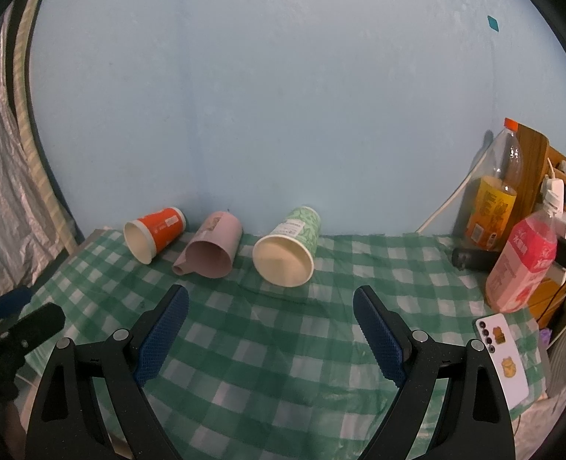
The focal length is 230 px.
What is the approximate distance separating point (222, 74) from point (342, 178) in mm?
262

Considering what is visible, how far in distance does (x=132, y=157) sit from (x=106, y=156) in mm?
85

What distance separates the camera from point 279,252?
365 mm

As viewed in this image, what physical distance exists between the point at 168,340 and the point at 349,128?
1.159 ft

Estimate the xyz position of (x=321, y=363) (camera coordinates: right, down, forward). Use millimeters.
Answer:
(45, 151, 225)

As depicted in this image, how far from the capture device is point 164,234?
0.377 meters

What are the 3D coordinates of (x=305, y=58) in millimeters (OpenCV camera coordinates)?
(37, -252, 267)

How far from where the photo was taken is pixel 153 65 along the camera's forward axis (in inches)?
10.81

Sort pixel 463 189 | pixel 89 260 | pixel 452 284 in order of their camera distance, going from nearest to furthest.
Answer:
pixel 452 284 < pixel 463 189 < pixel 89 260

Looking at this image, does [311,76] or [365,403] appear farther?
[311,76]

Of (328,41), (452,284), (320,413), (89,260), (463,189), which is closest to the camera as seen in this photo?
(320,413)

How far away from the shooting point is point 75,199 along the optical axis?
1.483 feet

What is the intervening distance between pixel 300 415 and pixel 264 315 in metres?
0.141

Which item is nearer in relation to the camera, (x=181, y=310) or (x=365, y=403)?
(x=181, y=310)

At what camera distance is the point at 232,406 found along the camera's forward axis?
7.19 inches

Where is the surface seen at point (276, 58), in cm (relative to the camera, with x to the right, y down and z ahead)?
(-0.6, -25.5, 27.0)

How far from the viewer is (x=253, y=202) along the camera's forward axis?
413mm

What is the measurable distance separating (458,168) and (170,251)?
575 mm

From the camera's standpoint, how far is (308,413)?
0.176 m

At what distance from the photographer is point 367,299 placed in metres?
0.099

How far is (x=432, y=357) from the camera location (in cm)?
5.8

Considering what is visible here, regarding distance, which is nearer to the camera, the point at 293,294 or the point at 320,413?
the point at 320,413

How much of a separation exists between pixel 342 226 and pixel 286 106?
23.6 cm
